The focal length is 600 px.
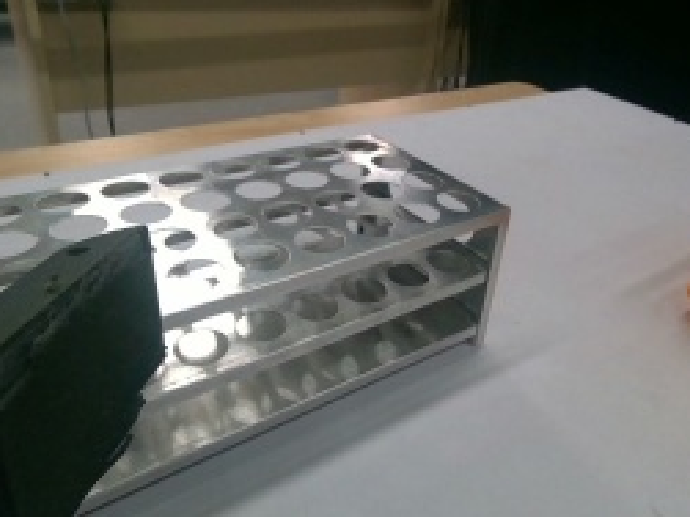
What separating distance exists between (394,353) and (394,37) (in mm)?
1821

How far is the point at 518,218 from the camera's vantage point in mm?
407

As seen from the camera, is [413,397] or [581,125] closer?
[413,397]

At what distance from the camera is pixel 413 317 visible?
261mm

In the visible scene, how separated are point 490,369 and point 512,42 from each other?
1435mm

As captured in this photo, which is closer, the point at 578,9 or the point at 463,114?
the point at 463,114

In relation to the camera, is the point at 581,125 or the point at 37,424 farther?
the point at 581,125

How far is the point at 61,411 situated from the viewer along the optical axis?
0.07 metres

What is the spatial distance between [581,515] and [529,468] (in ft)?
0.08

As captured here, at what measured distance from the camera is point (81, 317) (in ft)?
0.23

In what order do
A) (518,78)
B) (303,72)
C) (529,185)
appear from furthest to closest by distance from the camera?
(303,72)
(518,78)
(529,185)

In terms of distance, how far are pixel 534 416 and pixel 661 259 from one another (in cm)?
18.3

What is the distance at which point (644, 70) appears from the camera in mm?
1296

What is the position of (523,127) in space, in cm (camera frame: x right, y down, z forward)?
(17.8, -13.0, 57.6)

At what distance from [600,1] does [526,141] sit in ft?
3.52

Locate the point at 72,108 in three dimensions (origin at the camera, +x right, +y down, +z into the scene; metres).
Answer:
(-0.690, -0.383, 1.557)

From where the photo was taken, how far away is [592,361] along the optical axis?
0.929ft

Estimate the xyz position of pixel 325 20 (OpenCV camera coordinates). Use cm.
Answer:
(-5.5, -71.4, 177.2)

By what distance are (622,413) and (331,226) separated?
0.15 metres

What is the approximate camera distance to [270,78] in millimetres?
1792

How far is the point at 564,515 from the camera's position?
21.1 centimetres

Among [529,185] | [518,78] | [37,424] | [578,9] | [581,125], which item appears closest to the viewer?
[37,424]

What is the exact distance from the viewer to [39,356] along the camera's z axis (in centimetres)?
6.5
